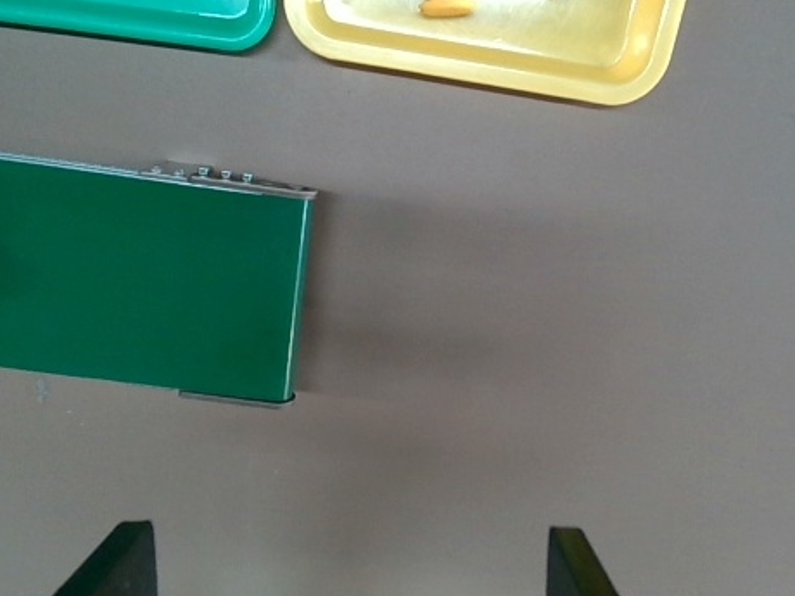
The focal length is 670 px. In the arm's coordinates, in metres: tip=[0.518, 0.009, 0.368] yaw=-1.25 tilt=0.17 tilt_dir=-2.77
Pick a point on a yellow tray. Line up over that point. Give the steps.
Yellow tray: at (595, 42)
Where the gripper would land: (378, 242)
Error right in the image: about 0.158 m
Error up in the image: about 0.145 m
Image right, in the arm's axes = (cos(yaw), sin(yaw)) = (cos(-1.25), sin(-1.25)) = (0.315, -0.949)
Image up, in the arm's axes = (-sin(yaw), cos(yaw)) = (0.949, 0.315)
Move = error right * image right + error up * image up = 0.158 * (0.315, -0.949) + 0.145 * (0.949, 0.315) = (0.187, -0.104) m
New position = tip + move = (0.518, 0.009) + (0.187, -0.104) = (0.705, -0.095) m
Length of the move = sqrt(0.187^2 + (-0.104)^2) = 0.214 m
Lined up before the move (within 0.02 m)? 0.214 >= 0.02, so no
